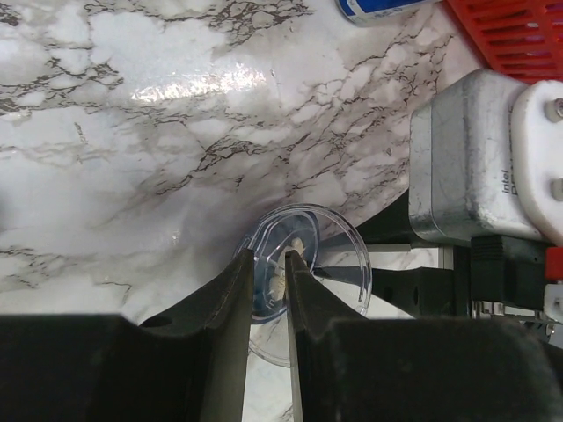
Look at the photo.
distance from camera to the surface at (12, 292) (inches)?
Depth: 6.0 in.
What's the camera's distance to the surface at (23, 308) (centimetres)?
Maybe 15.6 cm.
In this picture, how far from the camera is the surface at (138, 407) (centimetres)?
Depth: 4.0 cm.
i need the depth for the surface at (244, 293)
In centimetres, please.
The camera is 11.2 cm from the surface at (244, 293).
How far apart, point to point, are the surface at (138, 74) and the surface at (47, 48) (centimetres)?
About 3.7 cm, straight-line.
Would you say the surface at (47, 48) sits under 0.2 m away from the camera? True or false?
true
